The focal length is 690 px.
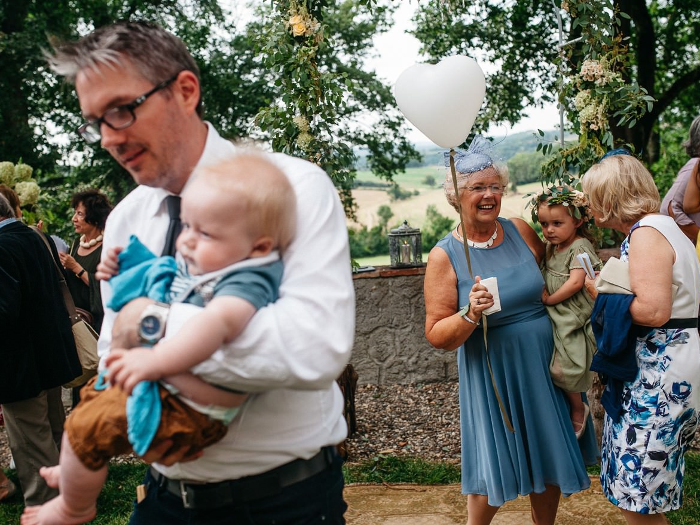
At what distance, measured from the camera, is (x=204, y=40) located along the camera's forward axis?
35.3 ft

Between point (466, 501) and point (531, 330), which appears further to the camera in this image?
point (466, 501)

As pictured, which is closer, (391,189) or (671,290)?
(671,290)

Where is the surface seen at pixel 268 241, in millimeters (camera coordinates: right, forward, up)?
(-158, 1324, 41)

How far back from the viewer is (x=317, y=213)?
1.39m

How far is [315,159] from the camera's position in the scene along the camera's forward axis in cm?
421

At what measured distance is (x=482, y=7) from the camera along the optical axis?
9.03m

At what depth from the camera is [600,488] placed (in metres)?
3.93

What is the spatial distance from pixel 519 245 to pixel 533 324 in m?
0.36

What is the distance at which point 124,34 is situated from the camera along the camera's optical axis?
141 centimetres

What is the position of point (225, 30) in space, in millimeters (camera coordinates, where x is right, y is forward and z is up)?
(-2016, 11031, 3746)

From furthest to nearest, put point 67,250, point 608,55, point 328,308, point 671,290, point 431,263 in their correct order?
1. point 67,250
2. point 608,55
3. point 431,263
4. point 671,290
5. point 328,308

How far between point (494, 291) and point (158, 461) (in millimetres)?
1765

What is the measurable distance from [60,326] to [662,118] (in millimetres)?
11637

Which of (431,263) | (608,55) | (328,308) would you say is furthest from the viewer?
(608,55)

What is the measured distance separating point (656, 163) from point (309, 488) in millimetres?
10950

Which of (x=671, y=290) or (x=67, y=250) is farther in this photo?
(x=67, y=250)

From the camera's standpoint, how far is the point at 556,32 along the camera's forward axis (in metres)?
8.87

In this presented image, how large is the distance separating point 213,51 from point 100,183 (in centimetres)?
277

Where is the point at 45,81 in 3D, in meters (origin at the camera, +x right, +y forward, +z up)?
(-4.71, 10.50, 2.80)

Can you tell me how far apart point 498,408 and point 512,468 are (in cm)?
25

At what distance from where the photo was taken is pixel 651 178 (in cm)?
284

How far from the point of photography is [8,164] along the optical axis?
5.22 meters
